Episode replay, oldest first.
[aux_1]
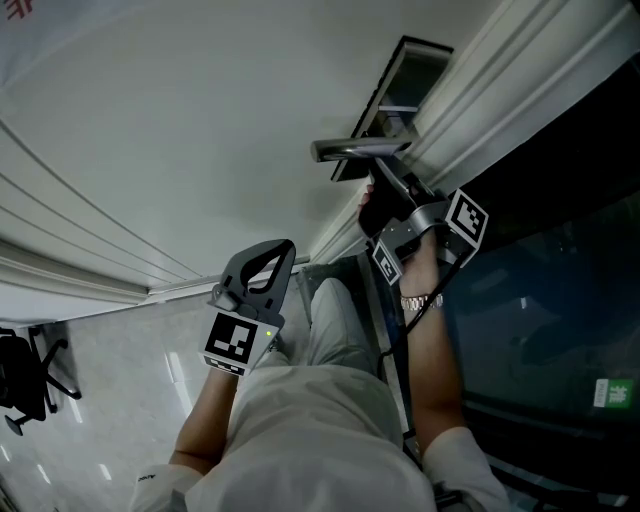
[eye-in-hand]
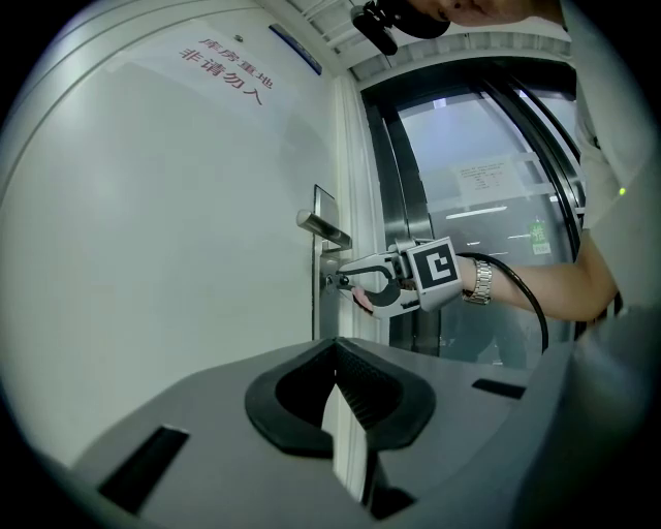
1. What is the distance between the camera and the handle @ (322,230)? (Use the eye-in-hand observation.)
I'd estimate 20.9 cm.
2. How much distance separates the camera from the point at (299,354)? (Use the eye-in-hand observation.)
7.9 cm from the camera.
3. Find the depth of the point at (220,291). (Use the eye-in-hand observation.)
Looks like 15.1 cm.
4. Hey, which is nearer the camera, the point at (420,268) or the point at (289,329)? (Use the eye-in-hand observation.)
Going with the point at (420,268).
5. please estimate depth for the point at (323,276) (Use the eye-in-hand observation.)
I'd say 28.8 cm.
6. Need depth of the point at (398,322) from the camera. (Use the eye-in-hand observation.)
The depth is 61.2 cm.
